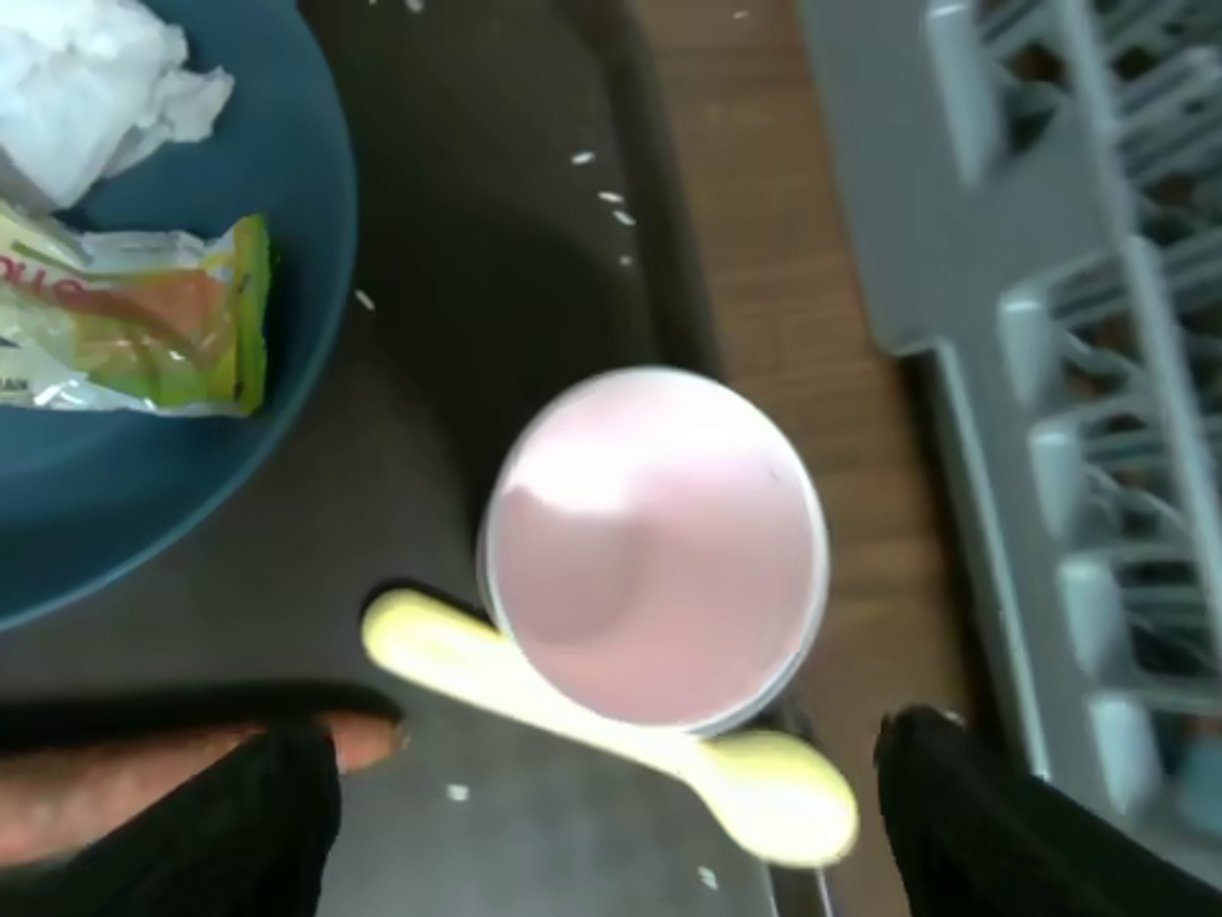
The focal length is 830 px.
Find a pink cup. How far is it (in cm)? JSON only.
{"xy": [655, 533], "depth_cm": 21.2}
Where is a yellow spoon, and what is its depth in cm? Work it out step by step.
Position in the image: (775, 790)
Edges: (381, 599), (854, 836)
Apparent size = sqrt((854 - 381)^2 + (836 - 599)^2) = 529 px
Real size: about 15.9 cm
Distance from the camera = focal length * real size / apparent size = 830 * 15.9 / 529 = 24.9 cm
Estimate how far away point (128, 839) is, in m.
0.064
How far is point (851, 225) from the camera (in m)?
0.304
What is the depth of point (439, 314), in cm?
25.3
